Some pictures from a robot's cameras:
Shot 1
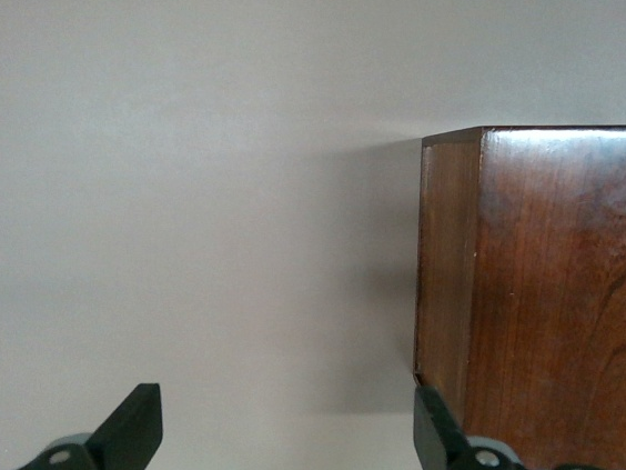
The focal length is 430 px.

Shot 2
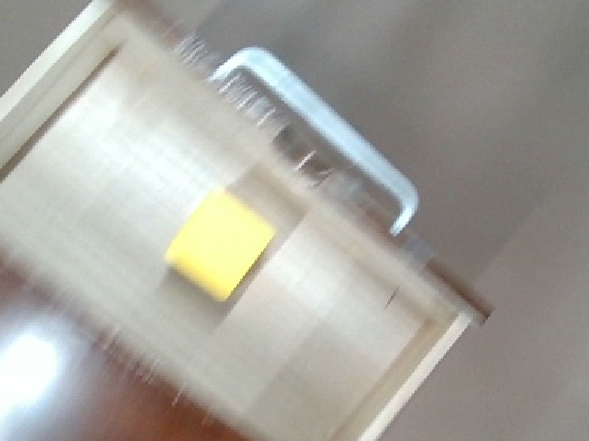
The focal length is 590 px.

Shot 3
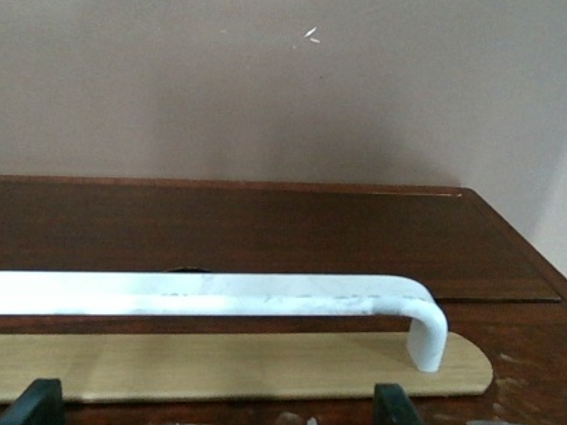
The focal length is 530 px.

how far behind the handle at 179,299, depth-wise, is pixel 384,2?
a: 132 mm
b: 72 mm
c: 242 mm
a
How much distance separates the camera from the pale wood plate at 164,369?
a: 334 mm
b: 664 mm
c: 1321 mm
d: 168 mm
d
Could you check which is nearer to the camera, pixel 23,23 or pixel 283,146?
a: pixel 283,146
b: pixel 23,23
b
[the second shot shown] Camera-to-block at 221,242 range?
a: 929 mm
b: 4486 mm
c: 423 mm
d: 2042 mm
c
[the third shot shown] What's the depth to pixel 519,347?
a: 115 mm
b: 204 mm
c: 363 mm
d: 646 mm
b
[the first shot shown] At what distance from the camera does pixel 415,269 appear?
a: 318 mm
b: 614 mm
b
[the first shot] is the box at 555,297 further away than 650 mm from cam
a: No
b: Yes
a
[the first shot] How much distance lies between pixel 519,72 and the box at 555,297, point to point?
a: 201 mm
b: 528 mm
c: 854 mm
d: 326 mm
d
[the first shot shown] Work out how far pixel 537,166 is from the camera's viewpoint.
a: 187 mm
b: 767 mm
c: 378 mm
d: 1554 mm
c
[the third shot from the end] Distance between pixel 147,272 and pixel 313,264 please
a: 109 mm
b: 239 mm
b
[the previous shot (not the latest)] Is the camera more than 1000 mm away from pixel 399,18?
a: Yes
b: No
b
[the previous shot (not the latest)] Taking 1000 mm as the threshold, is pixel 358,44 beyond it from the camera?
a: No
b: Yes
a
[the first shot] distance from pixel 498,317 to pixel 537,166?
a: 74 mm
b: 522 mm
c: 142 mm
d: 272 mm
c
